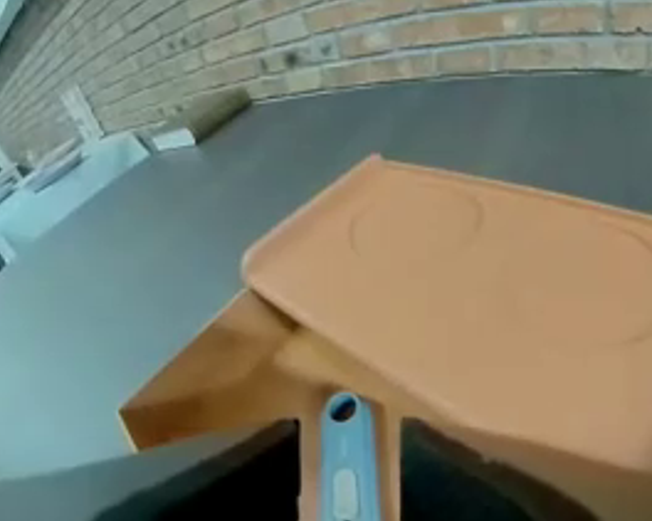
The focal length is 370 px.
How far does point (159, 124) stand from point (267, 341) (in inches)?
46.86

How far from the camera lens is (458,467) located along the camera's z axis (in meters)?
0.075

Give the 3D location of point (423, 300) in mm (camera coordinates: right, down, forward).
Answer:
(46, 19, 170)

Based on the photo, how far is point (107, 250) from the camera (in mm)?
522

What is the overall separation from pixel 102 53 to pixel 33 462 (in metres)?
1.319

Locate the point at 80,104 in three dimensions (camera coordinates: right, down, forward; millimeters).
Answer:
(-1065, -655, 1375)

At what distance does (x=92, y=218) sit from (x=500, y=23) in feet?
2.643

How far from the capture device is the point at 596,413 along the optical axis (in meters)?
0.104

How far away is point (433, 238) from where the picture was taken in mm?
197

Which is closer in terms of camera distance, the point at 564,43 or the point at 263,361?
the point at 263,361

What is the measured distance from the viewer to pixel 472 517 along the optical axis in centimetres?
6.8

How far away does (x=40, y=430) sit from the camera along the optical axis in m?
0.288

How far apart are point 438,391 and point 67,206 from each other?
4.517ft

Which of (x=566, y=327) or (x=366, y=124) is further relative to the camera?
(x=366, y=124)

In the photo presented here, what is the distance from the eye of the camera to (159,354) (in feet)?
1.031

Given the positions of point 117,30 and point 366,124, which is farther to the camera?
point 117,30

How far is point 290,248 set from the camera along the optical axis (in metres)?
0.233

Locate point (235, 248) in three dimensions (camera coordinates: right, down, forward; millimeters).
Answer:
(-99, -13, 403)

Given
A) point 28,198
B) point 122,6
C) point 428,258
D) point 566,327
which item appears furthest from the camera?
point 28,198

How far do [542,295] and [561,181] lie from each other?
8.59 inches

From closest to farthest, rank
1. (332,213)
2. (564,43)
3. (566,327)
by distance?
(566,327)
(332,213)
(564,43)

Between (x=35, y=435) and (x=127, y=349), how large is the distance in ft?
0.405

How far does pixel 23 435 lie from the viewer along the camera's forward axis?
29.0 centimetres
